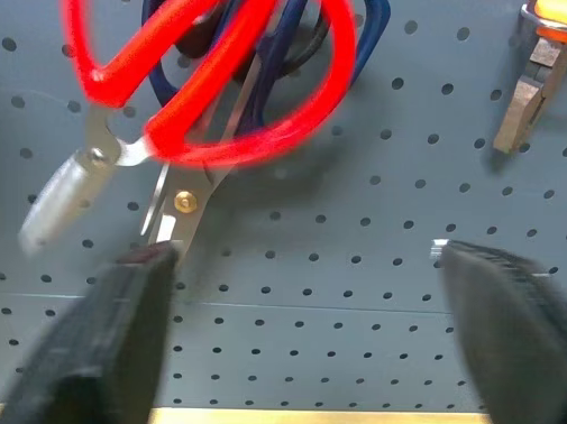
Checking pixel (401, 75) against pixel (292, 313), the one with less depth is pixel (401, 75).
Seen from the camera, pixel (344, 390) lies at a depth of 29.8 centimetres.
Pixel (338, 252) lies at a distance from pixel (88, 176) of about 13.3 centimetres.
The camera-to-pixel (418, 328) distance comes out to 27.5 centimetres.
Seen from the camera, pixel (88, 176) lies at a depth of 17.6 centimetres.
